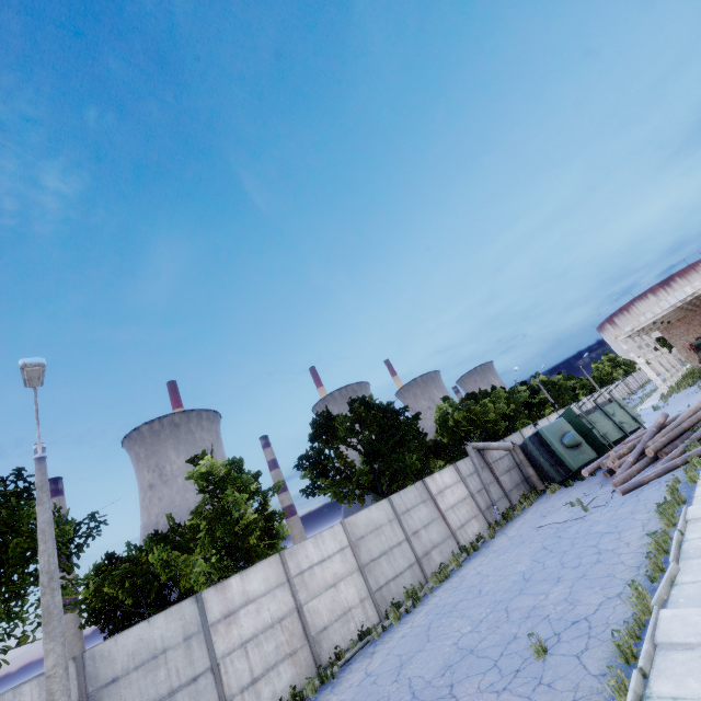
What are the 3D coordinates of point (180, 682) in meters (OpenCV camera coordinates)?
(-4.58, 8.94, 9.43)

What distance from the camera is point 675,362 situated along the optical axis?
53438mm

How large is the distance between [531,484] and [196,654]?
2114 cm

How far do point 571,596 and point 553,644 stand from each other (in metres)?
1.86

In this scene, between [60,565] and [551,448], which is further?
[551,448]

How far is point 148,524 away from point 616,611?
93527 millimetres

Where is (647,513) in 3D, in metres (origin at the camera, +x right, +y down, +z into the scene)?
(9.06, 4.96, 10.68)

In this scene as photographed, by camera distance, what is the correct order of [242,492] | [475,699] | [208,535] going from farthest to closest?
1. [242,492]
2. [208,535]
3. [475,699]

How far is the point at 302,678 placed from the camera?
428 inches

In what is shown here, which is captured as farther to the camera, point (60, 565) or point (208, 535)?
point (208, 535)

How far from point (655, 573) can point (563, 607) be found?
2.03 metres

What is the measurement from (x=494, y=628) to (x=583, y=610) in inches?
87.0

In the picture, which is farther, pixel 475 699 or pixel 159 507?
pixel 159 507

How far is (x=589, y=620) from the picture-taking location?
6988 millimetres

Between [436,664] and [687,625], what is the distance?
527 cm

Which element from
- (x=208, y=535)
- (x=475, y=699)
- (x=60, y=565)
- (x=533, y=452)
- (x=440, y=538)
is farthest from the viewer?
(x=533, y=452)

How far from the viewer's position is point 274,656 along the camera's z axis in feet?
35.5

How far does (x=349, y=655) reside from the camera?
36.7 feet

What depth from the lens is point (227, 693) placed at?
9.79 m

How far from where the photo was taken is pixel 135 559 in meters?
14.2

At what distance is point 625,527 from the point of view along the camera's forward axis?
1046cm

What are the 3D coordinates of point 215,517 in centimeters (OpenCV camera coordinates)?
(-528, 652, 1368)

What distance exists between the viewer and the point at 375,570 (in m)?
14.1
